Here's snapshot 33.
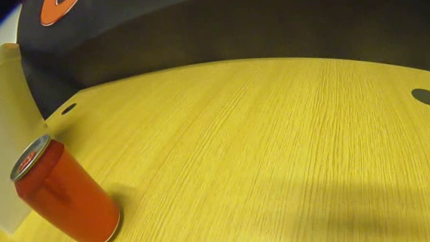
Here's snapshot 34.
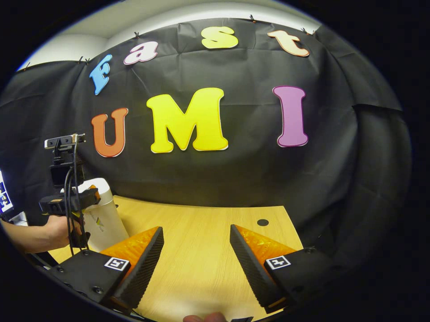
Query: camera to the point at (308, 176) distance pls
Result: 60.3 centimeters
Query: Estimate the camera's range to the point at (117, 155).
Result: 64.4 centimeters
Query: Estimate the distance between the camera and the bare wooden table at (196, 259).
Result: 37.9 centimeters
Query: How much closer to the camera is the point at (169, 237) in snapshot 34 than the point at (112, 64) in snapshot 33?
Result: 11.4 centimeters
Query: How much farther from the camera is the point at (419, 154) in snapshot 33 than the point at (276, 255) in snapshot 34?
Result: 9.7 centimeters
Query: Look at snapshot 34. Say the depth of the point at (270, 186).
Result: 65.0 centimeters
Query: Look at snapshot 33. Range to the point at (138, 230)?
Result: 19.4 centimeters
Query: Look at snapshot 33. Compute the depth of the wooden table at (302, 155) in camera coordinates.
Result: 21.6 centimeters
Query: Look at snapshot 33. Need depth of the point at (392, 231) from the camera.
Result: 12.0 centimeters
